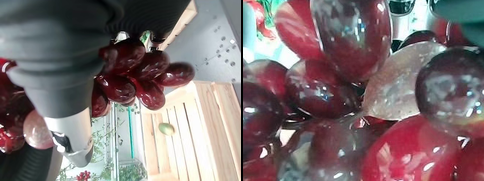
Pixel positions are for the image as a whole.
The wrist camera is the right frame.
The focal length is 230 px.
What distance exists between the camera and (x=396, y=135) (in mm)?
70

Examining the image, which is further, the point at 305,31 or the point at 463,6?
the point at 305,31

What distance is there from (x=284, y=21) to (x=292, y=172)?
0.210 ft

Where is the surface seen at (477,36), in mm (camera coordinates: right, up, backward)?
(31, 14, -63)

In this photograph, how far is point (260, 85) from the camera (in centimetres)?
9.2

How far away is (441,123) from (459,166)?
0.017 m

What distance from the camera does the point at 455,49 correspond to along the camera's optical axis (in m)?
0.067

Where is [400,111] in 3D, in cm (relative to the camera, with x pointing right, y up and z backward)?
(1.4, -0.8, -8.5)

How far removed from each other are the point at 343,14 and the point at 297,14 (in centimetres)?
3.1

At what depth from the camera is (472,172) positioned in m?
0.063

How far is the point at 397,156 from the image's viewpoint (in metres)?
0.066

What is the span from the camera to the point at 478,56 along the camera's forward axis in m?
0.064

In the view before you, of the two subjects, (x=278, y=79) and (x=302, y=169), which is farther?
(x=278, y=79)

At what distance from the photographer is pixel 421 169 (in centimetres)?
6.4

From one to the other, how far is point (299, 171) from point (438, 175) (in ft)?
0.144

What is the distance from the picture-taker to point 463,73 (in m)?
0.061

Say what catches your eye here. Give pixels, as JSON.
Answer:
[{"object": "grapes", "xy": [366, 161]}]
